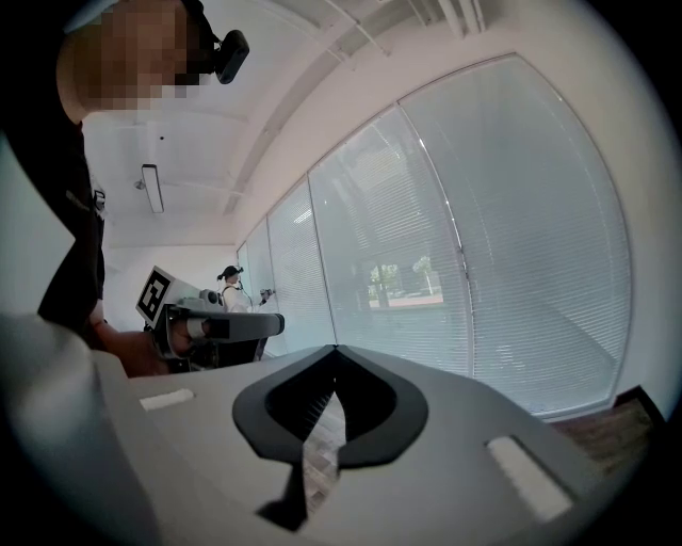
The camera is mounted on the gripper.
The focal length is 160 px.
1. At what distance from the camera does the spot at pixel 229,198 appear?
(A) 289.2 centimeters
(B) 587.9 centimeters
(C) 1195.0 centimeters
A
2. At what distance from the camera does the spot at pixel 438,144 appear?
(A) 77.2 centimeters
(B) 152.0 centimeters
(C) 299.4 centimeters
A
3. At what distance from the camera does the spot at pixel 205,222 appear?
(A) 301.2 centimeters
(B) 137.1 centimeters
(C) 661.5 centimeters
A
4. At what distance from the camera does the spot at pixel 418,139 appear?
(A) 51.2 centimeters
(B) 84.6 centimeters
B
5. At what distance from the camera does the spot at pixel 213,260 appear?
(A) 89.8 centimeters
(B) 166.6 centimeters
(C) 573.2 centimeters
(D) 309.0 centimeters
D
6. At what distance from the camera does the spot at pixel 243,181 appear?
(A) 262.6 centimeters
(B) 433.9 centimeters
A
